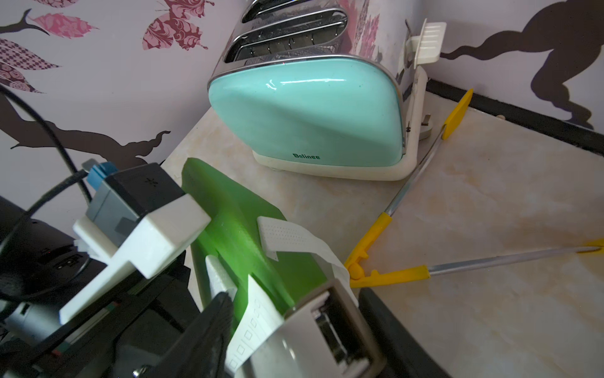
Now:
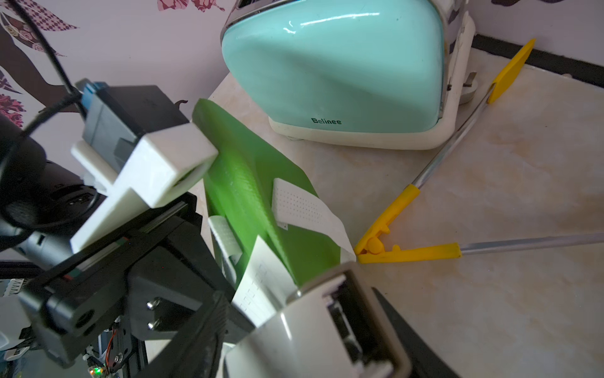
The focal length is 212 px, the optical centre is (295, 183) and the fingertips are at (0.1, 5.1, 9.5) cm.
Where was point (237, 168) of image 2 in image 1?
[226, 211]
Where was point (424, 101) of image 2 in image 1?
[389, 142]
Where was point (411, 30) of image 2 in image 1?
[372, 93]
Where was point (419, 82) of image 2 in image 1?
[382, 129]
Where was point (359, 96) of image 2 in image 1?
[334, 138]
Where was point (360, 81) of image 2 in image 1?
[334, 127]
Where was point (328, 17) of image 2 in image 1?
[304, 79]
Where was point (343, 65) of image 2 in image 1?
[318, 115]
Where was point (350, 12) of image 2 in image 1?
[322, 77]
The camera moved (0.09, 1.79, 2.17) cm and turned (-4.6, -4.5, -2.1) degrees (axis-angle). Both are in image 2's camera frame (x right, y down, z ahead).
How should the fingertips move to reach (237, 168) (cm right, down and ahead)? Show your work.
Match in image 1: (226, 211)
Lens distortion: small, but non-square pixels can throw off triangulation
Estimated depth ≈ 11.6 cm
Right of the camera = (x - centre x) * depth / focal length = (237 - 295) * 11.6 / 212 = -3.2 cm
Down from the camera = (y - centre y) * depth / focal length = (168 - 183) * 11.6 / 212 = -0.8 cm
From the fingertips = (right, down, depth) - fingertips = (-3.2, -0.8, 11.6) - (0.1, 5.1, 9.5) = (-3.3, -5.9, 2.1) cm
Between the fingers? no
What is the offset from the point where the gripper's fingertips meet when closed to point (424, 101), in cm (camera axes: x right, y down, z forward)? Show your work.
Match in image 1: (389, 142)
Lens distortion: small, but non-square pixels can throw off triangulation
Estimated depth ≈ 20.6 cm
Right of the camera ≈ 12.7 cm
Down from the camera ≈ -7.4 cm
From the fingertips = (right, down, depth) - fingertips = (12.7, -7.4, 20.6) - (0.1, 5.1, 9.5) = (12.6, -12.5, 11.1) cm
Between the fingers? no
